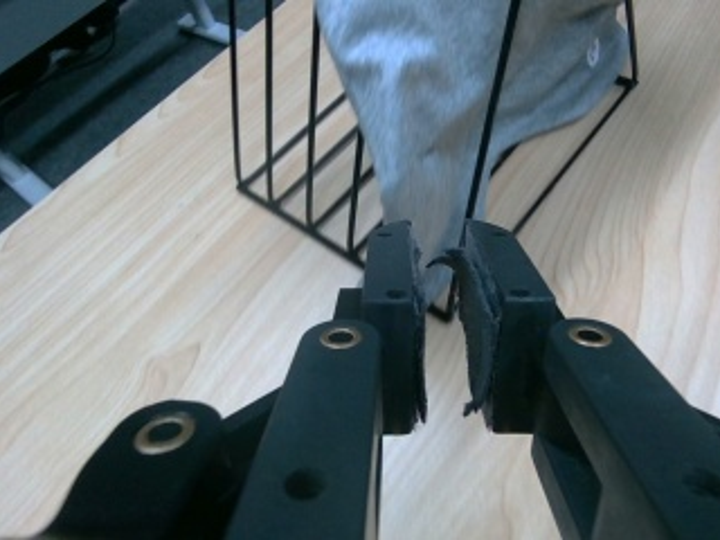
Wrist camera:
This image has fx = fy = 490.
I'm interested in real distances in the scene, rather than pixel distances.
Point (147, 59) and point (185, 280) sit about 1.698 m from each other.
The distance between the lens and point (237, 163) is 0.296 m.
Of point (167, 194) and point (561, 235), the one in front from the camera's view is point (561, 235).
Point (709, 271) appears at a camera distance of 0.208 m.
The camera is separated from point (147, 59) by 1.691 m.
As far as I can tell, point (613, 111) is 0.271 m from the camera.
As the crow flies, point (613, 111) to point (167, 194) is 0.277 m.
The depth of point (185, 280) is 0.278 m.
